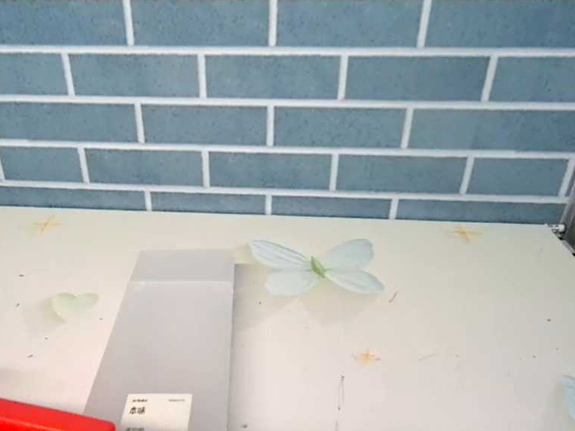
I'd like the distance from the camera to the spot at pixel (532, 258). Give it in inches.
17.4 inches or so.
Need to know the nearer one: the spot at pixel (154, 208) or the spot at pixel (552, 17).
I'd say the spot at pixel (552, 17).
I want to know how far the spot at pixel (443, 96) is from the camera. Give it in inches.
About 18.0 inches.
Which sits in front relative to the camera, the spot at pixel (314, 327) or the spot at pixel (2, 216)?
The spot at pixel (314, 327), it seems.
Where along the depth axis is the spot at pixel (559, 261), counting from the camera in inches?
Roughly 17.6 inches from the viewpoint.
need distance the spot at pixel (552, 17) to the spot at pixel (532, 258)
Give it in inches.
Close to 6.7 inches.
